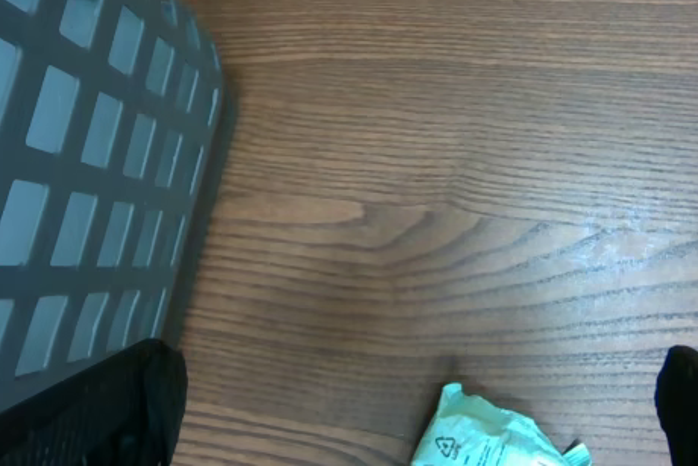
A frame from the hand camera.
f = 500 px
- Looking down the gripper's axis, how far ahead of the tips is the green packet?
Options: 0.088 meters | 0.219 meters | 0.139 meters
- 0.088 meters
- To aim at the green packet, where should the TCP go, across and up or down?
Options: right by 0.031 meters, then down by 0.133 meters | left by 0.031 meters, then up by 0.133 meters | right by 0.031 meters, then up by 0.133 meters | left by 0.031 meters, then down by 0.133 meters
- right by 0.031 meters, then down by 0.133 meters
